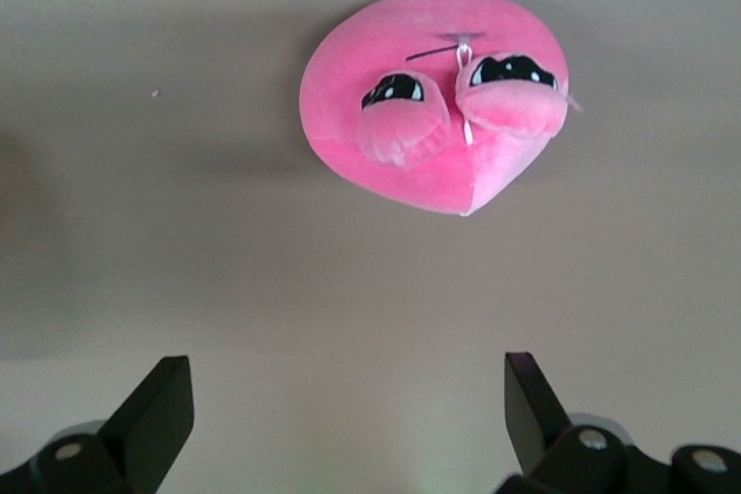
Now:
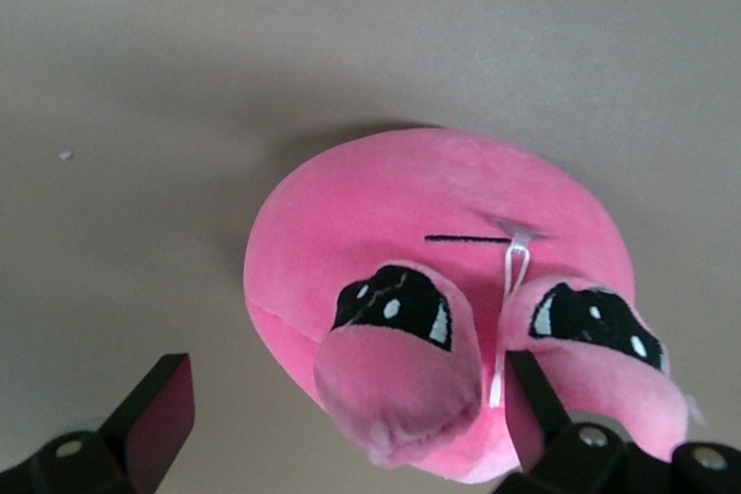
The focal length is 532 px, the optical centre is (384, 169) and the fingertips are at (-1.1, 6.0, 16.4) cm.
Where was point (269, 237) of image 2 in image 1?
[311, 94]
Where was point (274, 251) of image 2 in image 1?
[317, 100]
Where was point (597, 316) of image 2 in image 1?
[510, 68]
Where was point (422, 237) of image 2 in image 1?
[404, 59]
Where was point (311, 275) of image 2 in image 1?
[344, 103]
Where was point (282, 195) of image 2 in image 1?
[312, 66]
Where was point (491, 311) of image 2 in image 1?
[451, 85]
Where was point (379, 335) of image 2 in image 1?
[384, 104]
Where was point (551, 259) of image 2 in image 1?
[487, 50]
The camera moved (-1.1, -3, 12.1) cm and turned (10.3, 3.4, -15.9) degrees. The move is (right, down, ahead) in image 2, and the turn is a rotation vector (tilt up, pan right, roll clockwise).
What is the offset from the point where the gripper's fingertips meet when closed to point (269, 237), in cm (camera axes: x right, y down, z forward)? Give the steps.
Match in image 1: (311, 94)
Lens distortion: small
Without the rotation = (311, 94) rotated by (-10.3, -3.4, 15.9) degrees = (290, 167)
Parallax in y = 167 - 237 = -70 px
Pixels from centre = 167 - 169 = -2 px
Depth = (focal length * move down - pixels from centre * move ahead) / parallax = (532 * (-3) - (-2) * 12.1) / (-70) = (-1596 - (-24.2)) / (-70) = -1571.8 / (-70) = 22.5 cm
Right of the camera = (x - centre x) * depth / focal length = (269 - 384) * 22.5 / 532 = -4.9 cm
Down from the camera = (y - centre y) * depth / focal length = (237 - 169) * 22.5 / 532 = 2.9 cm
From the fingertips = (right, down, depth) - fingertips = (-4.9, 2.9, 22.5) - (-1.1, 6.0, 16.4) = (-3.8, -3.1, 6.1) cm
Between the fingers? no
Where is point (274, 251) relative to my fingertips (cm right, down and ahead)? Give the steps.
Match in image 1: (317, 100)
Lens distortion: small
Without the rotation = (317, 100) rotated by (-10.3, -3.4, 15.9) degrees = (294, 175)
Parallax in y = 175 - 251 = -76 px
Pixels from centre = 175 - 169 = 6 px
Depth = (focal length * move down - pixels from centre * move ahead) / parallax = (532 * (-3) - 6 * 12.1) / (-76) = (-1596 - 72.6) / (-76) = -1668.6 / (-76) = 22.0 cm
Right of the camera = (x - centre x) * depth / focal length = (274 - 384) * 22.0 / 532 = -4.5 cm
Down from the camera = (y - centre y) * depth / focal length = (251 - 169) * 22.0 / 532 = 3.4 cm
From the fingertips = (right, down, depth) - fingertips = (-4.5, 3.4, 22.0) - (-1.1, 6.0, 16.4) = (-3.4, -2.6, 5.6) cm
Between the fingers? no
